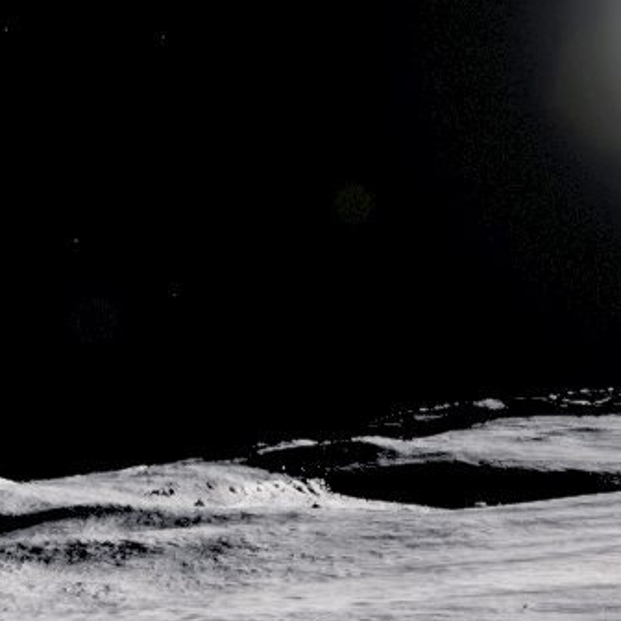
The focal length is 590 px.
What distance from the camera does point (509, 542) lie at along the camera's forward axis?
150 feet

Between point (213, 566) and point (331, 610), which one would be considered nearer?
point (331, 610)

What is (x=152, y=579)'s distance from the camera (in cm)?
4297

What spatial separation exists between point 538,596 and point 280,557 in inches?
1469

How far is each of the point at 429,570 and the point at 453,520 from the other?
34.5 meters

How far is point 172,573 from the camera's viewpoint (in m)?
44.6

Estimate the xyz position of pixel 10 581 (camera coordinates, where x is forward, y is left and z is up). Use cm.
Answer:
(4433, 2307, -2052)

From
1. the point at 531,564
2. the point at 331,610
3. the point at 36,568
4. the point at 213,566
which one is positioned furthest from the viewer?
the point at 36,568

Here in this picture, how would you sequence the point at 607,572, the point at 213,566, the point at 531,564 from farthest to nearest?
the point at 213,566
the point at 531,564
the point at 607,572

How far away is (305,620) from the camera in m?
13.5

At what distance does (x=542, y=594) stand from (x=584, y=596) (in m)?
1.19

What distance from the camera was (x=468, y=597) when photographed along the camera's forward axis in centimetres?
1571

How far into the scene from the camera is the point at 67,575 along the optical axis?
47.1m

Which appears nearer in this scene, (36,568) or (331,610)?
(331,610)

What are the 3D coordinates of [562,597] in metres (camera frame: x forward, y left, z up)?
(13.94, -5.16, -6.05)

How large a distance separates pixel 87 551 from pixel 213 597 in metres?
30.2

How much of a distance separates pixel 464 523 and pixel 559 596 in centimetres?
4807

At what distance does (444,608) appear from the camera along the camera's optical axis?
541 inches

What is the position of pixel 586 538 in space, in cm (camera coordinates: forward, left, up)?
(4354, -1779, -1504)

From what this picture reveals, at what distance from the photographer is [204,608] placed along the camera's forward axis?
23481mm

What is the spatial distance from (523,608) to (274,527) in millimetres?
56847

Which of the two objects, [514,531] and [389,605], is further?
[514,531]

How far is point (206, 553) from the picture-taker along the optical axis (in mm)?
53518
